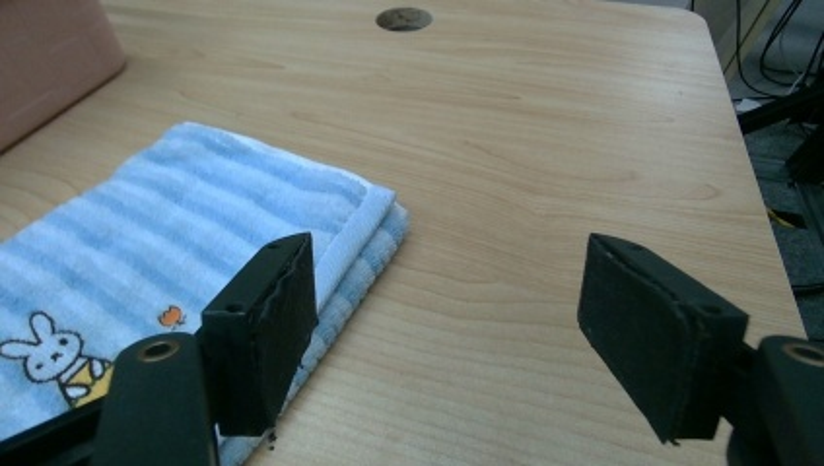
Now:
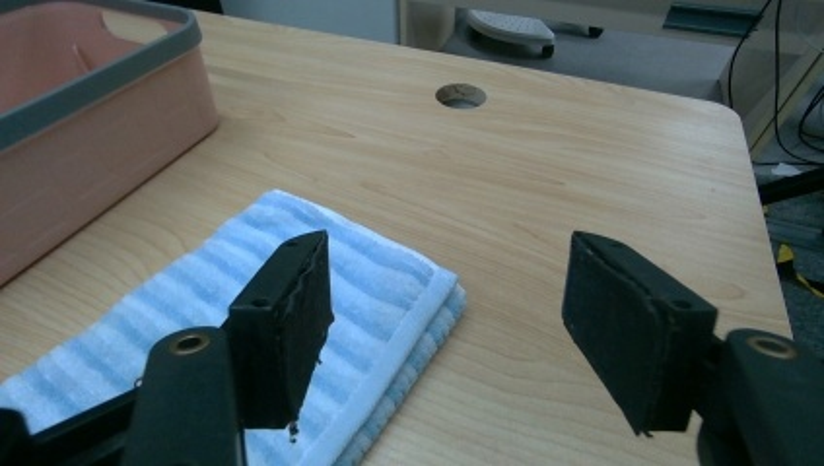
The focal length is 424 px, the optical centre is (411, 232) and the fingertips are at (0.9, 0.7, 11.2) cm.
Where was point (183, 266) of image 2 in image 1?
[67, 212]
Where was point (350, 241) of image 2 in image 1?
[271, 168]
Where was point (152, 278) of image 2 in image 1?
[27, 228]
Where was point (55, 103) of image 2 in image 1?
out of view
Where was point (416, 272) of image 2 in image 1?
[346, 191]
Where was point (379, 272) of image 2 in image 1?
[305, 198]
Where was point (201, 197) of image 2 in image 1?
[102, 141]
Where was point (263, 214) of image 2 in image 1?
[168, 147]
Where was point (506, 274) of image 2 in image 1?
[456, 194]
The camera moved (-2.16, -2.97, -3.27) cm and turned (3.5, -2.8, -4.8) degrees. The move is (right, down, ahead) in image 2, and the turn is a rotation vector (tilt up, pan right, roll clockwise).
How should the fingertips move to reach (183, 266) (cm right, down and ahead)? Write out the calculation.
Match in image 1: (67, 212)
Lens distortion: small
With the camera's turn undone = (67, 212) rotated by (-3.5, 2.8, 4.8) degrees = (103, 211)
Disparity in x = 103 - 183 = -80 px
Pixels from centre = 103 - 411 = -308 px
Depth = (focal length * move right - pixels from centre * move ahead) / disparity = (424 * (-2.16) - (-308) * (-3.27)) / (-80) = (-915.84 - 1007.16) / (-80) = -1923 / (-80) = 24.0 cm
Right of the camera = (x - centre x) * depth / focal length = (183 - 411) * 24.0 / 424 = -12.9 cm
Down from the camera = (y - centre y) * depth / focal length = (266 - 232) * 24.0 / 424 = 1.9 cm
Offset = (right, down, depth) - fingertips = (-12.9, 1.9, 24.0) - (0.9, 0.7, 11.2) = (-13.8, 1.2, 12.8) cm
Is that point where the fingertips would close? no
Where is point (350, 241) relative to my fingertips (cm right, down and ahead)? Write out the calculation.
Match in image 1: (271, 168)
Lens distortion: small
With the camera's turn undone = (271, 168) rotated by (-3.5, 2.8, 4.8) degrees = (299, 185)
Disparity in y = 185 - 241 = -56 px
Pixels from centre = 185 - 232 = -47 px
Depth = (focal length * move down - pixels from centre * move ahead) / disparity = (424 * (-2.97) - (-47) * (-3.27)) / (-56) = (-1259.28 - 153.69) / (-56) = -1412.97 / (-56) = 25.2 cm
Right of the camera = (x - centre x) * depth / focal length = (350 - 411) * 25.2 / 424 = -3.6 cm
Down from the camera = (y - centre y) * depth / focal length = (241 - 232) * 25.2 / 424 = 0.5 cm
Offset = (right, down, depth) - fingertips = (-3.6, 0.5, 25.2) - (0.9, 0.7, 11.2) = (-4.5, -0.2, 14.0) cm
Is that point where the fingertips would close? no
